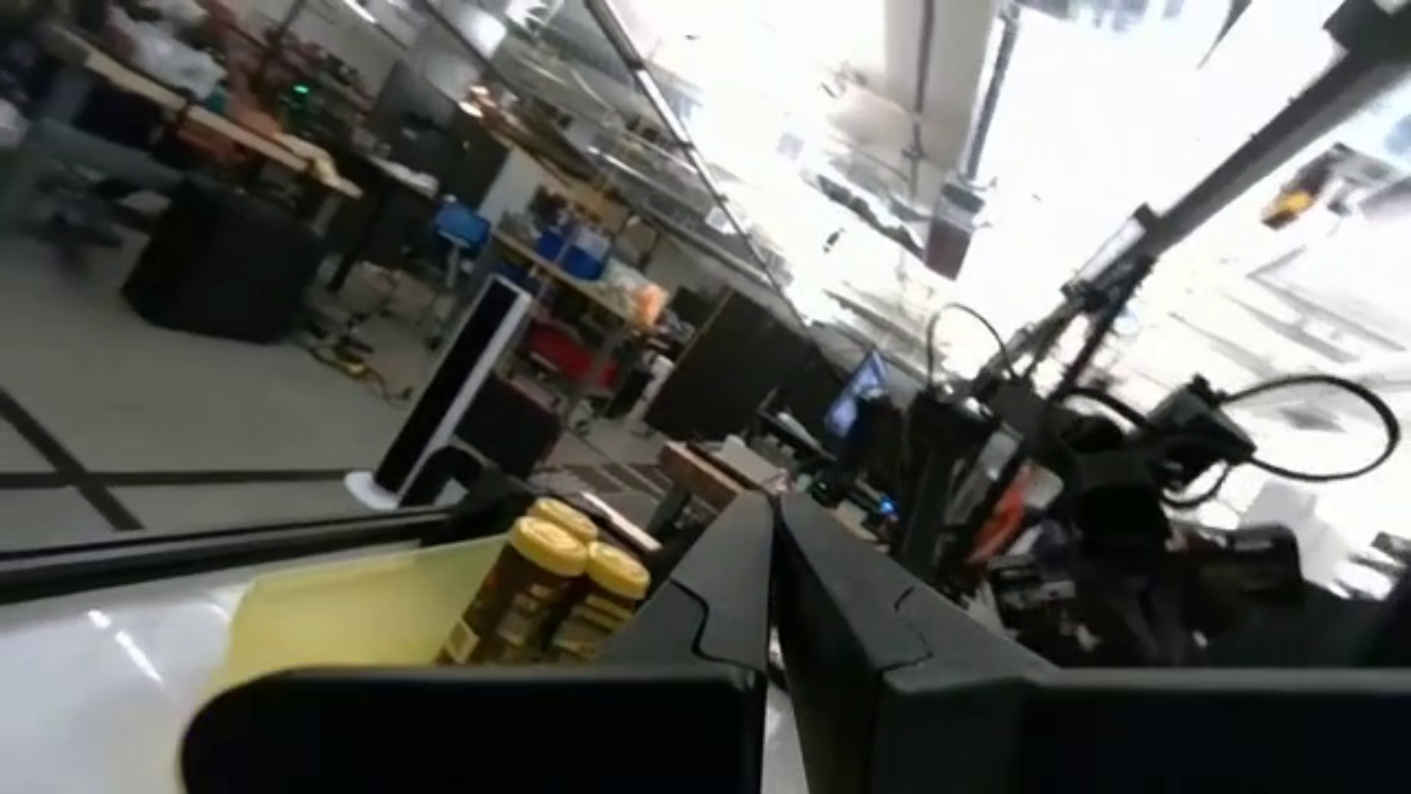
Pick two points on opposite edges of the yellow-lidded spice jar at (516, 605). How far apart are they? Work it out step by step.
Actual size ≈ 4.3 cm
Edges: (482, 585), (543, 621)
Size in the image = √((543 − 482)² + (621 − 585)²) = 71 px
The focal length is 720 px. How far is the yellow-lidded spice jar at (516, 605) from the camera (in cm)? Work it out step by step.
Distance from the camera = focal length × actual size ÷ size in the image = 720 × 4.3 ÷ 71 = 43.6 cm
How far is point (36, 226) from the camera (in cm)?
283.2
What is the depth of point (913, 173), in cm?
453.9
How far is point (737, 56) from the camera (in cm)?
450.5
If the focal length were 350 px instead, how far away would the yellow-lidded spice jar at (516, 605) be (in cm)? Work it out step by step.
Distance from the camera = focal length × actual size ÷ size in the image = 350 × 4.3 ÷ 71 = 21.2 cm
